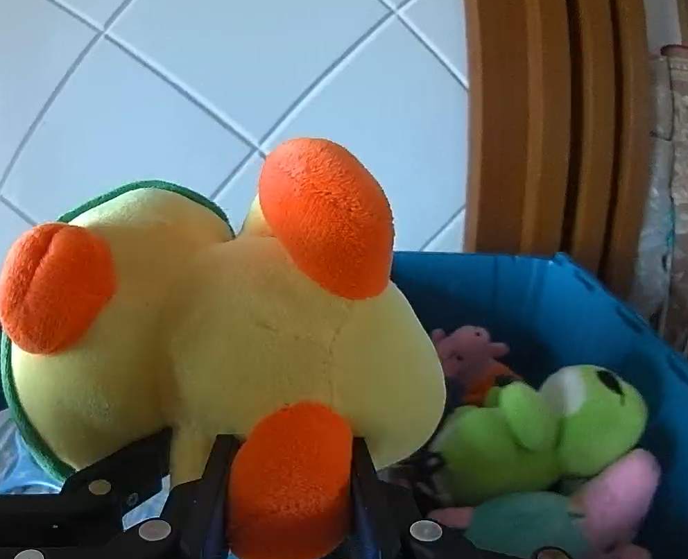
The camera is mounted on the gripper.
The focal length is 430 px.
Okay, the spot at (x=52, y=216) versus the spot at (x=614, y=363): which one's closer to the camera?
the spot at (x=614, y=363)
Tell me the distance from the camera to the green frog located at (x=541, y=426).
approx. 288 mm
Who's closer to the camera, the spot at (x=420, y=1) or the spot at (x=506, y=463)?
the spot at (x=506, y=463)
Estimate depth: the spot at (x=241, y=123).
approx. 769 mm
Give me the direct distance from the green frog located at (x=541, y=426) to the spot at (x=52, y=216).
approx. 906 mm
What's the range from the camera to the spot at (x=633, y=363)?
approx. 390 mm
